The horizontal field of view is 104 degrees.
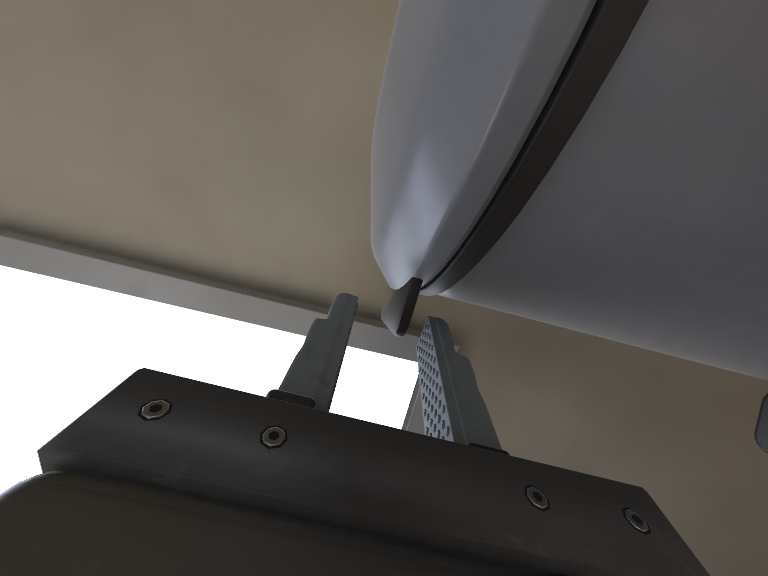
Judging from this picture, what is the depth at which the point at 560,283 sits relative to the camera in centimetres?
11.1

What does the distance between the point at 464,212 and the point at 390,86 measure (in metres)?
0.064

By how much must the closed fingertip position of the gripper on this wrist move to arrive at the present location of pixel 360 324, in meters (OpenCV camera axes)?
(-0.036, 0.035, 0.286)

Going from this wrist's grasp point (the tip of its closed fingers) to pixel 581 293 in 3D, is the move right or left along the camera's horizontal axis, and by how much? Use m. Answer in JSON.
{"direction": "right", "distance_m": 0.073}

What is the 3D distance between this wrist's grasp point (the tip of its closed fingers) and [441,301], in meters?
0.335

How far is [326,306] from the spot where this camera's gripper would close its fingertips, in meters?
0.327

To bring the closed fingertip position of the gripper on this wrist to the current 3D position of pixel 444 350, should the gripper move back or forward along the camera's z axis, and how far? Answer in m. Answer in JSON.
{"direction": "back", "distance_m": 0.031}

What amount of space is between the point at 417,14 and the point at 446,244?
6.9 cm

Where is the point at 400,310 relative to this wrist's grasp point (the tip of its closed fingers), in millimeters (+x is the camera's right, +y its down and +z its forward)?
(5, -8, -23)

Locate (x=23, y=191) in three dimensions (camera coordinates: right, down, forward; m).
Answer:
(-0.488, -0.131, 0.411)

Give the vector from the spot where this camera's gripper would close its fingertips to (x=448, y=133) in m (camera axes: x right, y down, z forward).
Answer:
(0.015, -0.058, -0.073)

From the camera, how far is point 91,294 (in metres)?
0.434

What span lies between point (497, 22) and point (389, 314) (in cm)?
11.9

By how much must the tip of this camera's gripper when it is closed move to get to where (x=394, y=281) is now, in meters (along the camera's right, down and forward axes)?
(0.003, -0.020, -0.006)

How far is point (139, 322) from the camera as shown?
445mm

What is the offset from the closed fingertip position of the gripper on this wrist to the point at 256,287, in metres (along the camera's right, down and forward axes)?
(-0.193, -0.018, 0.302)

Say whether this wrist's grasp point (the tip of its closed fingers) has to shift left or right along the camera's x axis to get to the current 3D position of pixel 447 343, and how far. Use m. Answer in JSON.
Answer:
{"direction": "right", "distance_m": 0.025}

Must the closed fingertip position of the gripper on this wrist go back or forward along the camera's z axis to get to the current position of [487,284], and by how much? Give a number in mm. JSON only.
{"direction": "back", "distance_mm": 30}

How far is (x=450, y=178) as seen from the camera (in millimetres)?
83

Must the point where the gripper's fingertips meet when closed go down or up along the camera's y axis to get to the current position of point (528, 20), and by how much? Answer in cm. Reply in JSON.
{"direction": "up", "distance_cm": 7.0}
